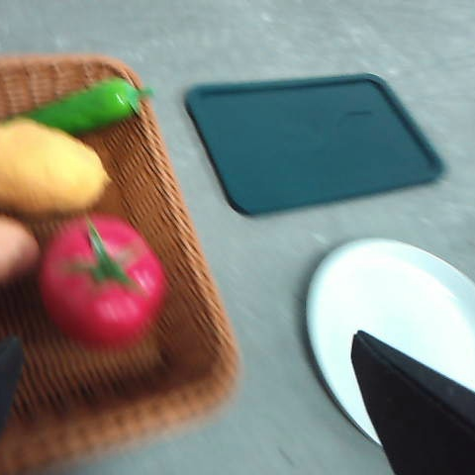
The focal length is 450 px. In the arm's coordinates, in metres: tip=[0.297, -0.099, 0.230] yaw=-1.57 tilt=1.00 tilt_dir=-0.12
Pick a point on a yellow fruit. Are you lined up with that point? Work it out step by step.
Yellow fruit: at (28, 165)
Where the gripper would land if lowered vertically: (136, 474)
Offset right in the picture ≈ -0.092 m
Offset up in the picture ≈ 0.175 m
Picture right, in the arm's axes = (cos(yaw), sin(yaw)) = (cos(-1.57), sin(-1.57)) = (0.001, -1.000)
Picture up, in the arm's axes = (-sin(yaw), cos(yaw)) = (1.000, 0.001)
Move = offset right × picture right + offset up × picture up = -0.092 × (0.001, -1.000) + 0.175 × (1.000, 0.001) = (0.175, 0.092) m
New position = tip + move = (0.297, -0.099) + (0.175, 0.092) = (0.472, -0.007) m
Length of the move = √(0.175² + 0.092²) = 0.198 m
Lined up (within 0.02 m)? 0.198 ≥ 0.02, so no
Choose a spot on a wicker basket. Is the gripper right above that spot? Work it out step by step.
Wicker basket: at (83, 401)
Where the gripper would land if lowered vertically: (136, 474)
Offset right in the picture ≈ -0.038 m
Offset up in the picture ≈ 0.040 m
Picture right, in the arm's axes = (cos(yaw), sin(yaw)) = (cos(-1.57), sin(-1.57)) = (0.001, -1.000)
Picture up, in the arm's axes = (-sin(yaw), cos(yaw)) = (1.000, 0.001)
Move = offset right × picture right + offset up × picture up = -0.038 × (0.001, -1.000) + 0.040 × (1.000, 0.001) = (0.040, 0.038) m
New position = tip + move = (0.297, -0.099) + (0.040, 0.038) = (0.337, -0.061) m
Length of the move = √(0.040² + 0.038²) = 0.055 m
Lined up (within 0.02 m)? 0.055 ≥ 0.02, so no
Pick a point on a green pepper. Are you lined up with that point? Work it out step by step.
Green pepper: at (112, 99)
Where the gripper would land if lowered vertically: (136, 474)
Offset right in the picture ≈ -0.041 m
Offset up in the picture ≈ 0.245 m
Picture right, in the arm's axes = (cos(yaw), sin(yaw)) = (cos(-1.57), sin(-1.57)) = (0.001, -1.000)
Picture up, in the arm's axes = (-sin(yaw), cos(yaw)) = (1.000, 0.001)
Move = offset right × picture right + offset up × picture up = -0.041 × (0.001, -1.000) + 0.245 × (1.000, 0.001) = (0.245, 0.041) m
New position = tip + move = (0.297, -0.099) + (0.245, 0.041) = (0.542, -0.058) m
Length of the move = √(0.245² + 0.041²) = 0.248 m
Lined up (within 0.02 m)? 0.248 ≥ 0.02, so no
